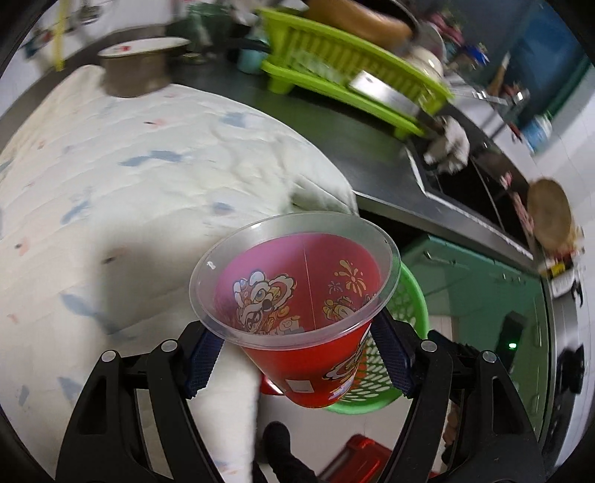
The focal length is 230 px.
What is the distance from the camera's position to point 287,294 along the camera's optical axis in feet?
0.45

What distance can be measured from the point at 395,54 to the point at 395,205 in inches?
12.78

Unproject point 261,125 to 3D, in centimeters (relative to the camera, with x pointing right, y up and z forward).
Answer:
(-5.9, 17.7, 32.0)

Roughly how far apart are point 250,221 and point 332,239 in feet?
0.42

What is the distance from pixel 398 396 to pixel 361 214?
311 millimetres

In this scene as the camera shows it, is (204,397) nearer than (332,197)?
Yes

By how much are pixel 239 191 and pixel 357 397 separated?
33.1cm

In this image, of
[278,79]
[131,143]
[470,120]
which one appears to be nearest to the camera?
[131,143]

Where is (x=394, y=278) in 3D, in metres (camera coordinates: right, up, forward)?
(0.040, -0.016, 0.090)

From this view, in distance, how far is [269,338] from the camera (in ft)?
0.25

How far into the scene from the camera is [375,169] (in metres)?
0.38

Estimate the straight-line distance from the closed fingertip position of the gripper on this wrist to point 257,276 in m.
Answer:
0.03

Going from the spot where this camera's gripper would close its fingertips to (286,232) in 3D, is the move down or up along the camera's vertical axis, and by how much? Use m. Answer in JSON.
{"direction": "up", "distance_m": 0.040}

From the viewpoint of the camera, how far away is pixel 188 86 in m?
0.34

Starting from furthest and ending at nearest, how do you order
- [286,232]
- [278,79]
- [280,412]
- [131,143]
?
1. [280,412]
2. [278,79]
3. [131,143]
4. [286,232]

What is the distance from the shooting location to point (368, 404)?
0.25 metres

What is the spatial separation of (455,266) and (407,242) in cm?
20.6

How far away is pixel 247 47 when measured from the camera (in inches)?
11.67

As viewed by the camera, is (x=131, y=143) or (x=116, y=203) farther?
(x=131, y=143)

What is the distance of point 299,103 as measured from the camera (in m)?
0.40

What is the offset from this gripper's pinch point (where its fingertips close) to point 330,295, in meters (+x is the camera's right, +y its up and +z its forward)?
(0.018, 0.002, 0.002)

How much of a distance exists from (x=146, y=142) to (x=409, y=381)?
0.36 meters

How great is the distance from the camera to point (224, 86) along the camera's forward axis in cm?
36.8

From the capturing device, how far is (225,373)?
0.17 metres

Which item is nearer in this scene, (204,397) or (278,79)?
(204,397)

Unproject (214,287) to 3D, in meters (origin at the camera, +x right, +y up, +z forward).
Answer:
(-0.043, -0.024, 0.109)

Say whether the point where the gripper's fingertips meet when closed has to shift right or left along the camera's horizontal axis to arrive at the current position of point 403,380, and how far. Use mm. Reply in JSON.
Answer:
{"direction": "right", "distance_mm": 39}
